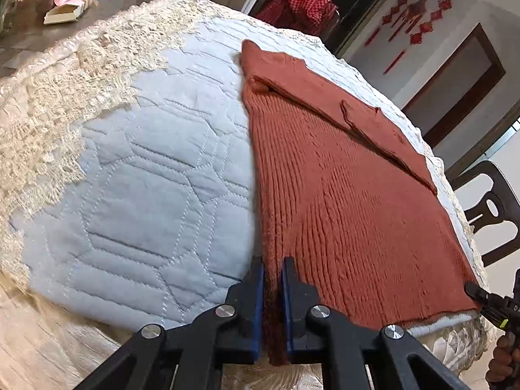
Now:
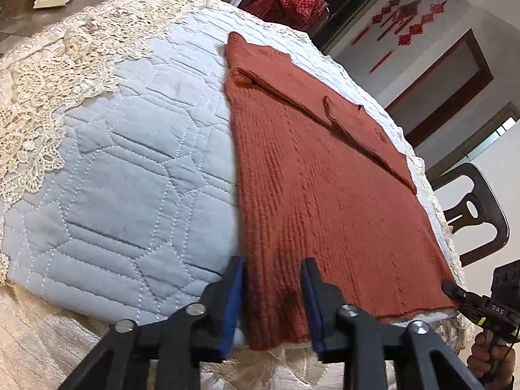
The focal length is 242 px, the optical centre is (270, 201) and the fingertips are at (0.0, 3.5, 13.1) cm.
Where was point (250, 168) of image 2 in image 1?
[269, 175]
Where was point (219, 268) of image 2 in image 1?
[243, 275]
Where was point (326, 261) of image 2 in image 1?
[348, 266]
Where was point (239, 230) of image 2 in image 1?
[260, 237]
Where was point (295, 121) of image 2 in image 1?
[313, 127]
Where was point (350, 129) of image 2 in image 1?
[368, 132]
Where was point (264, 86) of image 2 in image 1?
[281, 92]
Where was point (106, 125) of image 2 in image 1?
[125, 136]
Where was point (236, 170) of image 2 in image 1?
[256, 177]
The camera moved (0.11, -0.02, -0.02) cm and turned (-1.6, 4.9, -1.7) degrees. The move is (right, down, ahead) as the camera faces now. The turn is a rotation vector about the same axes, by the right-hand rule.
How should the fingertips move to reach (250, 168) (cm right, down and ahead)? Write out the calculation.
In image 1: (269, 175)
Lens distortion: small
Corrected for the turn = (269, 175) rotated by (1.6, -4.9, 1.7) degrees = (249, 168)
Parallax in x = 249 - 250 = -1 px, too small to triangulate
Estimated depth ≈ 16.4 cm
Right of the camera = (x - centre x) * depth / focal length = (250 - 270) * 16.4 / 242 = -1.4 cm
Down from the camera = (y - centre y) * depth / focal length = (168 - 201) * 16.4 / 242 = -2.2 cm
From the fingertips = (right, down, depth) - fingertips = (-1.4, -2.2, 16.4) - (0.0, 3.5, 13.1) = (-1.4, -5.7, 3.3) cm
Between the fingers? no
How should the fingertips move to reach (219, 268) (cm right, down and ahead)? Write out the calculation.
In image 1: (243, 275)
Lens distortion: small
Corrected for the turn = (243, 275) rotated by (1.6, -4.9, 1.7) degrees = (220, 267)
Parallax in x = 220 - 219 = 1 px, too small to triangulate
Estimated depth ≈ 11.9 cm
Right of the camera = (x - centre x) * depth / focal length = (219 - 270) * 11.9 / 242 = -2.5 cm
Down from the camera = (y - centre y) * depth / focal length = (268 - 201) * 11.9 / 242 = 3.3 cm
From the fingertips = (right, down, depth) - fingertips = (-2.5, 3.3, 11.9) - (0.0, 3.5, 13.1) = (-2.5, -0.2, -1.2) cm
Between the fingers? maybe
